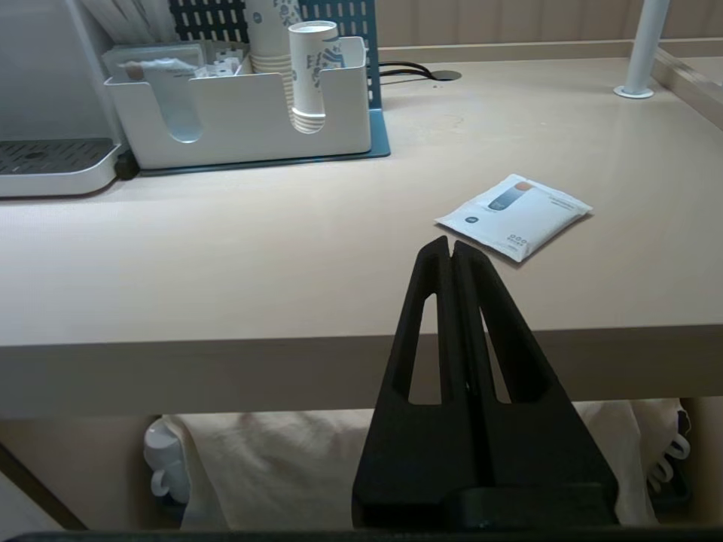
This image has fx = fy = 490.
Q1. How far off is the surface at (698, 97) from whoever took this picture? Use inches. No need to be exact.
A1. Estimated at 25 in.

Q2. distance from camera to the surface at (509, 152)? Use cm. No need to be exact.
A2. It's roughly 58 cm from the lens.

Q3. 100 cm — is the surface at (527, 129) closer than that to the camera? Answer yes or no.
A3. Yes.

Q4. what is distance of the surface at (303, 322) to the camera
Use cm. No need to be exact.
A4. It's roughly 38 cm from the lens.

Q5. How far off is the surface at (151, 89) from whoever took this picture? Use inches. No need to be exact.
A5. The surface at (151, 89) sits about 22 in away.

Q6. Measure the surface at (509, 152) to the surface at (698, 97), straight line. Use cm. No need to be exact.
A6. Best guess: 32 cm.

